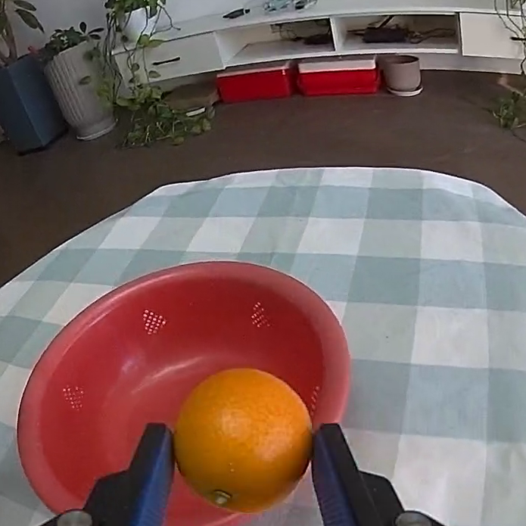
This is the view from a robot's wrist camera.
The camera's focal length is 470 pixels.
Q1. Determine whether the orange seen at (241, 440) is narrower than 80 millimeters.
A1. yes

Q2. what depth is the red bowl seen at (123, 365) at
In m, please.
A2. roughly 0.321 meters

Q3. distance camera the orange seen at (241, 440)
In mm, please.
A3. roughly 111 millimeters

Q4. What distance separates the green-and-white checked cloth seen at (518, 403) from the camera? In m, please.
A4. roughly 0.247 meters

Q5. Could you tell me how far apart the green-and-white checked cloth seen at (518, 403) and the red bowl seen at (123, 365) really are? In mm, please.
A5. roughly 266 millimeters

